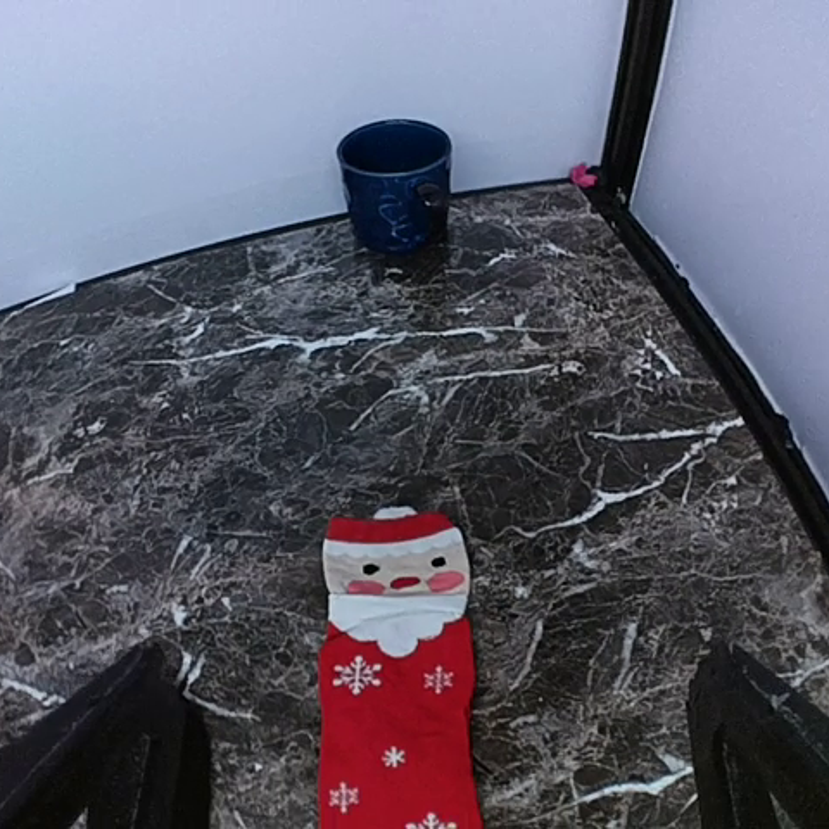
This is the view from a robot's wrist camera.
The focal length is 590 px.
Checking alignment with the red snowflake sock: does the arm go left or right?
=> Left
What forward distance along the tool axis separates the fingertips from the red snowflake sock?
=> 0.138 m
